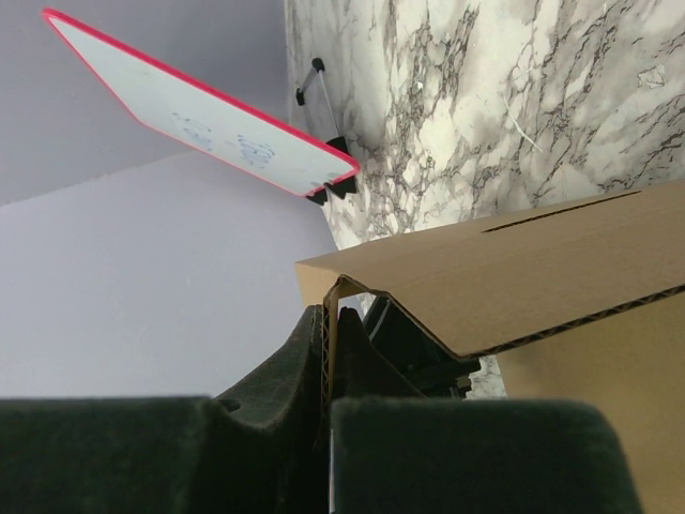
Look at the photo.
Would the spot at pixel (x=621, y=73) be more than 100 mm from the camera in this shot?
yes

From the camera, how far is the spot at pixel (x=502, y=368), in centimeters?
roughly 34.9 cm

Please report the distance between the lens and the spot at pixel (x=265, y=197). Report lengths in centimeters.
roughly 85.9 cm

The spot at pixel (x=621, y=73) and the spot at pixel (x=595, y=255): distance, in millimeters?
roughly 120 mm

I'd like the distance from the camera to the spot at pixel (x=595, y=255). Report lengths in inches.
roughly 4.2 in

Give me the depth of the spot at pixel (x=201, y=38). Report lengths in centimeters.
roughly 64.8 cm

